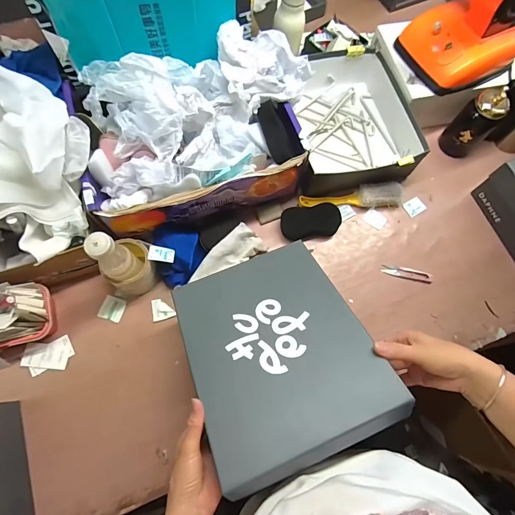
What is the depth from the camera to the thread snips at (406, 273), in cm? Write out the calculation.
Edge pixels: (380, 268), (432, 278)
Real size across the view ~ 10.9 cm
Size in pixels = sqrt((432 - 380)**2 + (278 - 268)**2) = 53 px
Focal length ~ 330 px
Depth = focal length * real size / size in pixels = 330 * 10.9 / 53 = 67.9 cm
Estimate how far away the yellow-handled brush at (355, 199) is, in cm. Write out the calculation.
Edge pixels: (298, 199), (402, 193)
Real size across the view ~ 23.0 cm
Size in pixels = sqrt((402 - 298)**2 + (199 - 193)**2) = 104 px
Depth = focal length * real size / size in pixels = 330 * 23.0 / 104 = 73.0 cm
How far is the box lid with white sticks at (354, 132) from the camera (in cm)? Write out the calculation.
Edge pixels: (345, 51), (345, 192)
Real size across the view ~ 32.7 cm
Size in pixels = 192 - 51 = 141 px
Depth = focal length * real size / size in pixels = 330 * 32.7 / 141 = 76.5 cm
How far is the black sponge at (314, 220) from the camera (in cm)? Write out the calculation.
Edge pixels: (280, 226), (341, 218)
Real size across the view ~ 13.2 cm
Size in pixels = sqrt((341 - 280)**2 + (226 - 218)**2) = 62 px
Depth = focal length * real size / size in pixels = 330 * 13.2 / 62 = 70.3 cm
